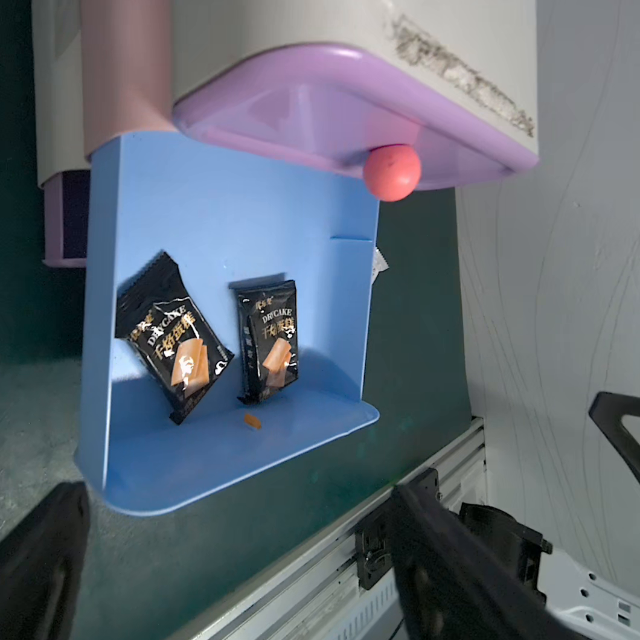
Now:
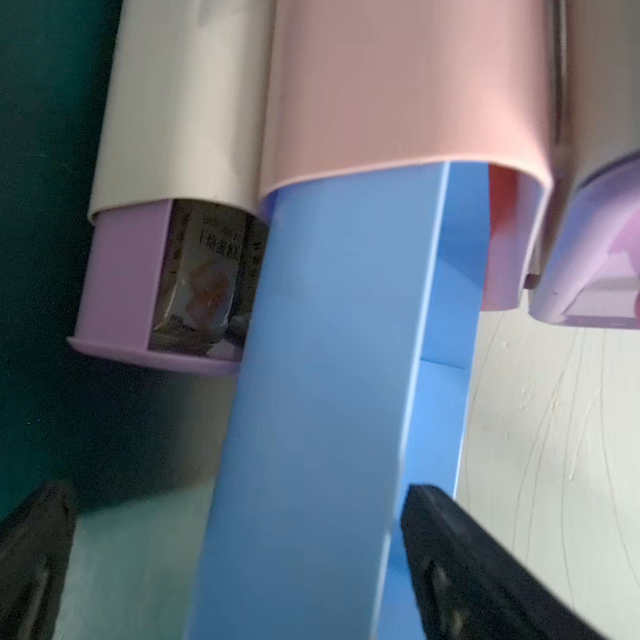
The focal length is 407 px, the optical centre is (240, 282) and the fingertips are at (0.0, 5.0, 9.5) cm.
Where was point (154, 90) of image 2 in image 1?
[47, 105]
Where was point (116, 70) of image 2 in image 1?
[37, 90]
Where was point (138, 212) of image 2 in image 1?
[53, 181]
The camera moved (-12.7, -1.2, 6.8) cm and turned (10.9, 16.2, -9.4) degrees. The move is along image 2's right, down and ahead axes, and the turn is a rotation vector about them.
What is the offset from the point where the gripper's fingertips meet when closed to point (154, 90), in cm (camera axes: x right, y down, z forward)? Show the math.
Match in image 1: (47, 105)
Lens distortion: small
With the camera's turn undone = (47, 105) rotated by (-10.9, -16.2, 9.4) degrees = (-65, 127)
Shift in x = -65 - 154 = -219 px
Pixels from centre = -65 - 240 = -305 px
Depth = (focal length * move right - pixels from centre * move ahead) / shift = (407 * (-12.7) - (-305) * 6.8) / (-219) = (-5168.9 - (-2074)) / (-219) = -3094.9 / (-219) = 14.1 cm
Right of the camera ~ -3.0 cm
Down from the camera ~ -6.3 cm
From the fingertips = (right, down, depth) - fingertips = (-3.0, -6.3, 14.1) - (0.0, 5.0, 9.5) = (-3.0, -11.3, 4.6) cm
Between the fingers? no
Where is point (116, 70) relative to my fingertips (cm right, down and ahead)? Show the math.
Match in image 1: (37, 90)
Lens distortion: small
With the camera's turn undone = (37, 90) rotated by (-10.9, -16.2, 9.4) degrees = (-73, 109)
Shift in x = -73 - 116 = -189 px
Pixels from centre = -73 - 240 = -313 px
Depth = (focal length * move right - pixels from centre * move ahead) / shift = (407 * (-12.7) - (-313) * 6.8) / (-189) = (-5168.9 - (-2128.4)) / (-189) = -3040.5 / (-189) = 16.1 cm
Right of the camera ~ -4.9 cm
Down from the camera ~ -7.8 cm
From the fingertips = (right, down, depth) - fingertips = (-4.9, -7.8, 16.1) - (0.0, 5.0, 9.5) = (-4.9, -12.8, 6.6) cm
Between the fingers? no
